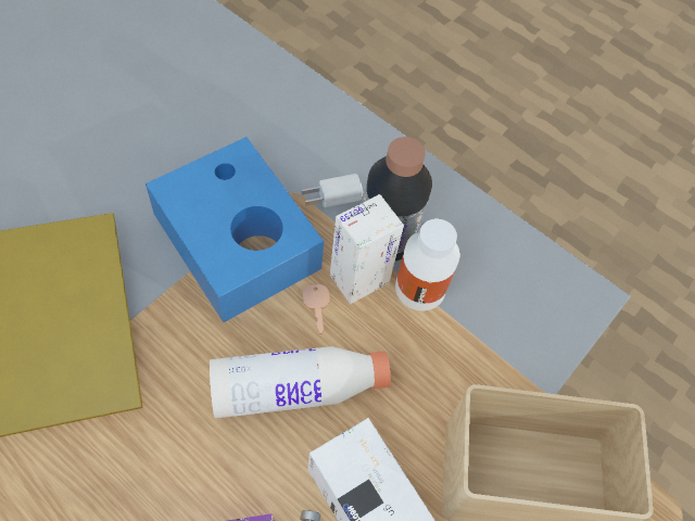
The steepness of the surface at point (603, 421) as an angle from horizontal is 90 degrees.
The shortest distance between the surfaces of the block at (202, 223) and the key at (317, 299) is 0.9 centimetres.
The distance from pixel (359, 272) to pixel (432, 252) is 6.5 centimetres.
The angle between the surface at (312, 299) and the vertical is 90 degrees.
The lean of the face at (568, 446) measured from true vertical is 90 degrees.
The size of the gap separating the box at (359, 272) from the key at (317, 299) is 1.0 centimetres.
